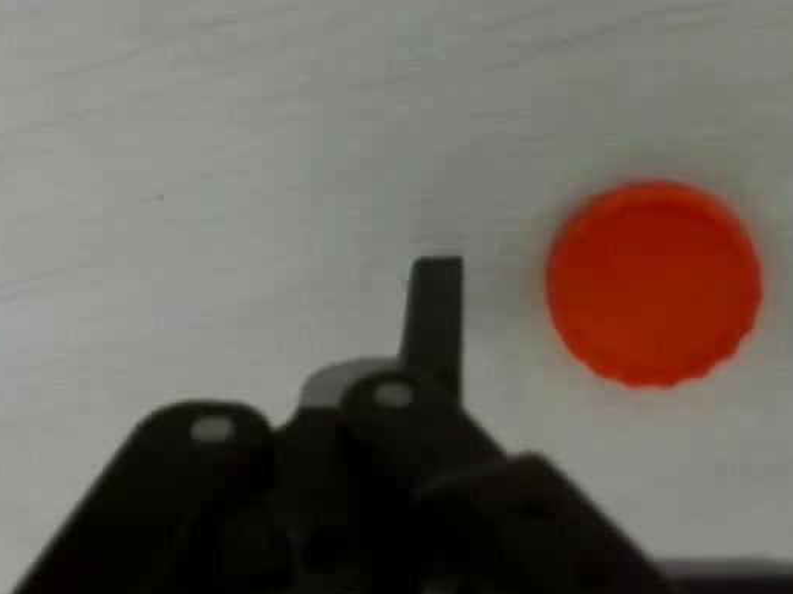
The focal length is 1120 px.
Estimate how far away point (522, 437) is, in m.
0.184
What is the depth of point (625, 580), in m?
0.088
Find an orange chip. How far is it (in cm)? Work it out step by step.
Pixel: (652, 283)
Edge pixels: (554, 329), (752, 236)
Apparent size = sqrt((752 - 554)^2 + (329 - 236)^2) = 219 px
Actual size: about 3.3 cm
Distance = focal length * actual size / apparent size = 1120 * 3.3 / 219 = 16.9 cm
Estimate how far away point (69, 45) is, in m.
0.165
